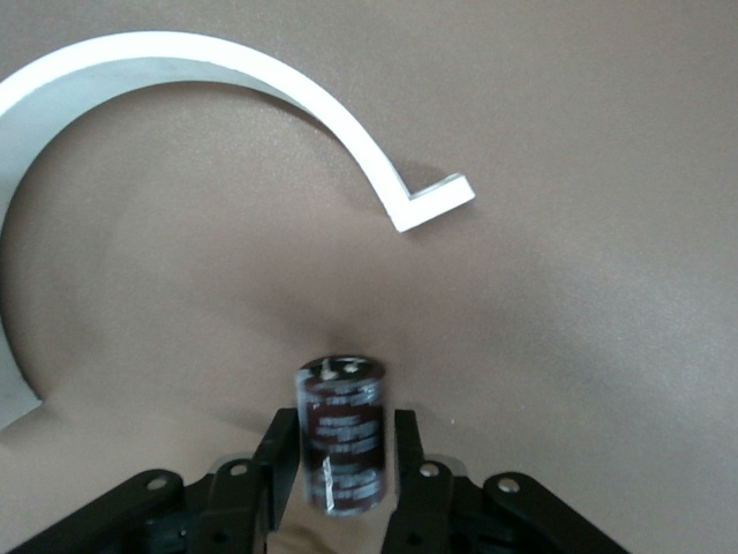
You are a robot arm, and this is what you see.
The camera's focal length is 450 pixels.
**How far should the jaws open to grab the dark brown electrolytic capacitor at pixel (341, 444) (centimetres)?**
approximately 2.8cm

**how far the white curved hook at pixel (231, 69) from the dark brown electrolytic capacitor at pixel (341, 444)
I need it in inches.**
approximately 4.7in

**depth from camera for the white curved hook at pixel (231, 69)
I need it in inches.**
approximately 5.2in

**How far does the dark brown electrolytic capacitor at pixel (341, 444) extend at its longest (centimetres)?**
approximately 5.2cm

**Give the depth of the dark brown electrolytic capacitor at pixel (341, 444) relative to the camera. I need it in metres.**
approximately 0.141m

